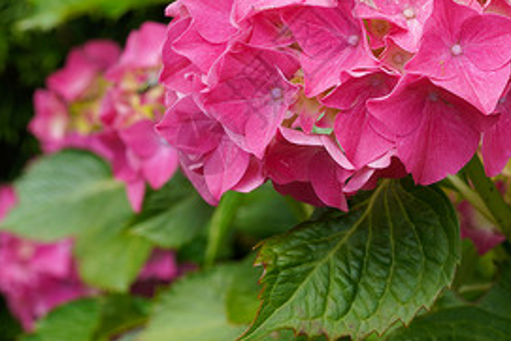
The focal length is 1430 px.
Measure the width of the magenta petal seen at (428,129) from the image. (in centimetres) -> around 3.2 centimetres
